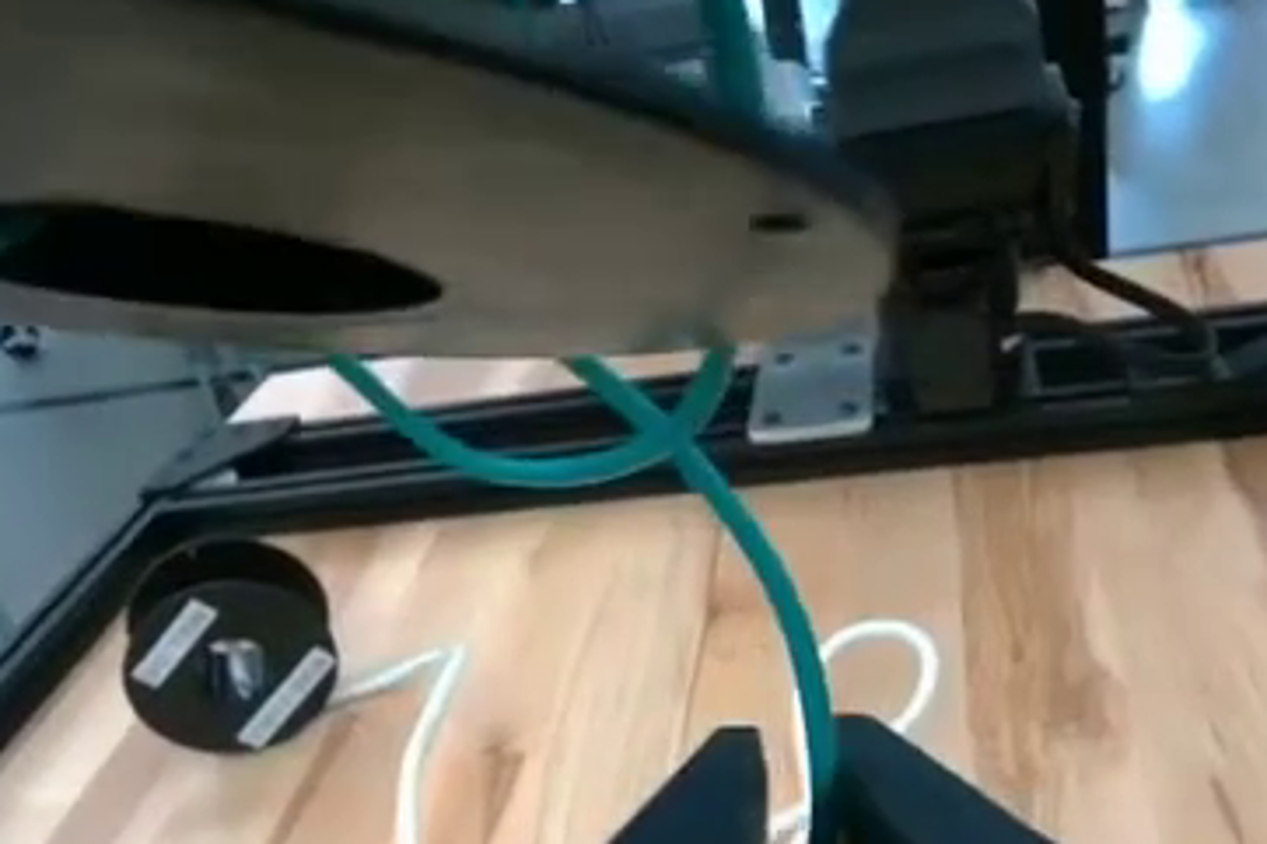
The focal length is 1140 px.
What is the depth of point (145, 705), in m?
0.37
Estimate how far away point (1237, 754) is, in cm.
30.8
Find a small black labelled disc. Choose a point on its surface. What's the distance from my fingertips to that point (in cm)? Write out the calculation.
Where the fingertips would meet: pixel (807, 773), depth ≈ 11.0 cm
Small black labelled disc: pixel (229, 639), depth ≈ 37.3 cm
Forward = object depth − fingertip depth = 37.3 − 11.0 = 26.3 cm
Right of the fingertips ≈ -16.6 cm
Down from the fingertips ≈ 0.2 cm
Total distance = √(forward² + right² + down²) = √(26.3² + (-16.6)² + 0.2²) = 31.1 cm
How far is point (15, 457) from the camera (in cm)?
262.1
